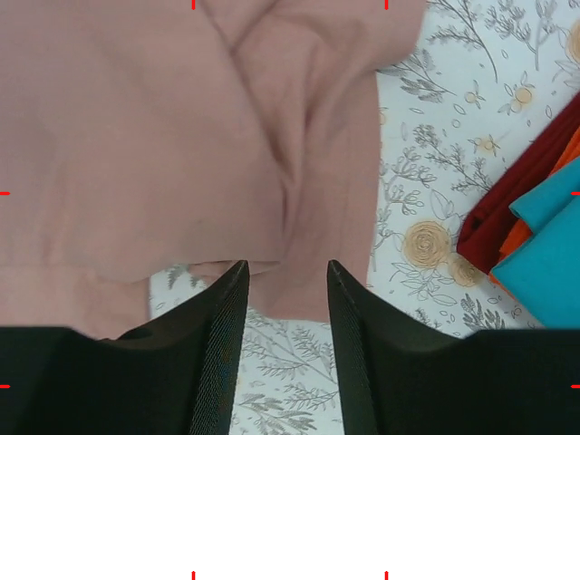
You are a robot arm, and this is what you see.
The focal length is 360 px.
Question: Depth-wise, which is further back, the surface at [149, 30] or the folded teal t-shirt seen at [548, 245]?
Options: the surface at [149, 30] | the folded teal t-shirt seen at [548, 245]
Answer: the surface at [149, 30]

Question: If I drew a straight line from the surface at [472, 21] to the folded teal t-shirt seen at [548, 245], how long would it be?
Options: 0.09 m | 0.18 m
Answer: 0.18 m

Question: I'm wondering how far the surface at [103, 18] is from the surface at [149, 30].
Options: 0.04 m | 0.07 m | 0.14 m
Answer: 0.04 m

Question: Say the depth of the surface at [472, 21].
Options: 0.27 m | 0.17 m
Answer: 0.27 m

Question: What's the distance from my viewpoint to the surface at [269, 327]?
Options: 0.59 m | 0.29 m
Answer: 0.29 m

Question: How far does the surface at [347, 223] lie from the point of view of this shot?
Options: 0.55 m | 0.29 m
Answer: 0.29 m

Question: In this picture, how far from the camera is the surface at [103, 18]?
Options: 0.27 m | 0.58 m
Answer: 0.27 m

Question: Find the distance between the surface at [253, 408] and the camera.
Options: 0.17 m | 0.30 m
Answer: 0.30 m

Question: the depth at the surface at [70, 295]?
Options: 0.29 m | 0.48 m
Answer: 0.29 m

